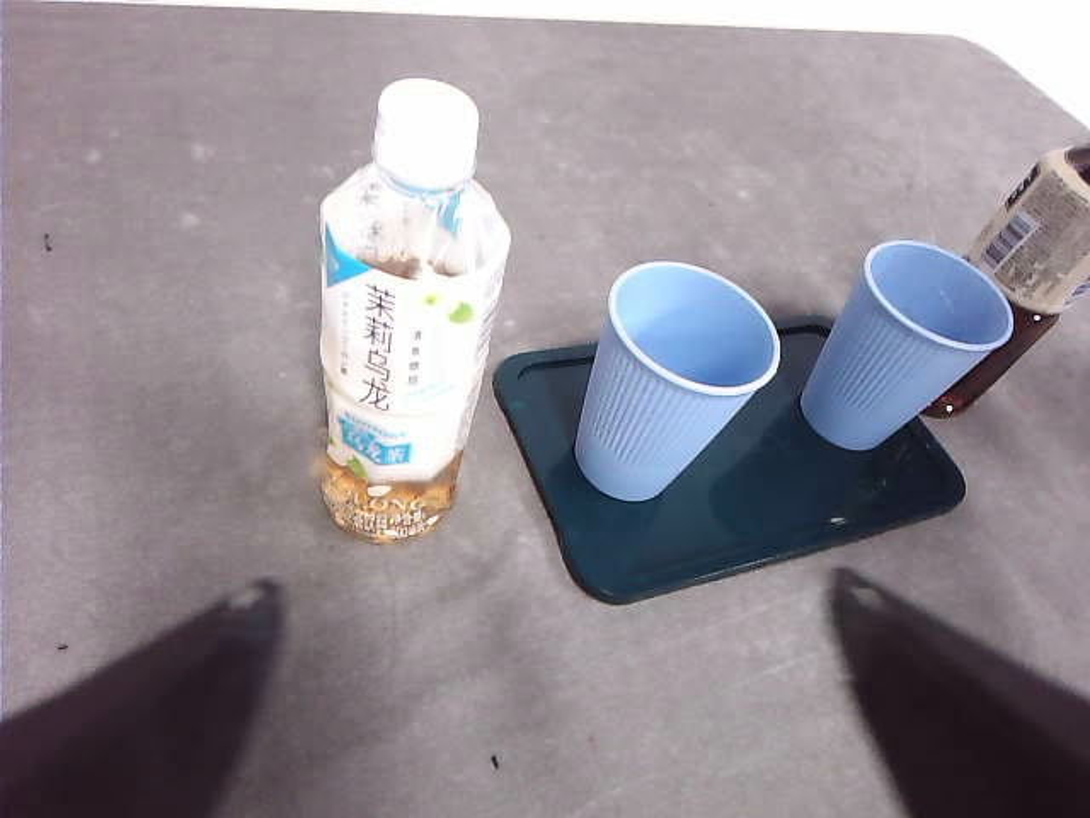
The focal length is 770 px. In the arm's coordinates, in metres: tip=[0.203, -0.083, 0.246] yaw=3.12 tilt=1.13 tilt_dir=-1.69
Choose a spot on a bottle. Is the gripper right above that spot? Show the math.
Bottle: pixel (414, 234)
Where the gripper would land: below the image
Gap right in the image ≈ -0.039 m
Gap up in the image ≈ 0.143 m
Image right, in the arm's axes = (cos(yaw), sin(yaw)) = (cos(3.12), sin(3.12)) = (-1.000, 0.022)
Image up, in the arm's axes = (-sin(yaw), cos(yaw)) = (-0.022, -1.000)
Move = gap right × image right + gap up × image up = -0.039 × (-1.000, 0.022) + 0.143 × (-0.022, -1.000) = (0.036, -0.144) m
Goal = tip + move = (0.203, -0.083) + (0.036, -0.144) = (0.239, -0.227) m
Length of the move = √(0.036² + (-0.144)²) = 0.148 m
Lined up (within 0.02 m)? 0.148 ≥ 0.02, so no
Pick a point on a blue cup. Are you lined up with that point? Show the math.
Blue cup: pixel (687, 345)
Where the gripper would land: below the image
Gap right in the image ≈ 0.096 m
Gap up in the image ≈ 0.236 m
Image right, in the arm's axes = (cos(yaw), sin(yaw)) = (cos(3.12), sin(3.12)) = (-1.000, 0.022)
Image up, in the arm's axes = (-sin(yaw), cos(yaw)) = (-0.022, -1.000)
Move = gap right × image right + gap up × image up = 0.096 × (-1.000, 0.022) + 0.236 × (-0.022, -1.000) = (-0.101, -0.234) m
Goal = tip + move = (0.203, -0.083) + (-0.101, -0.234) = (0.102, -0.317) m
Length of the move = √((-0.101)² + (-0.234)²) = 0.255 m
Lined up (within 0.02 m)? 0.255 ≥ 0.02, so no
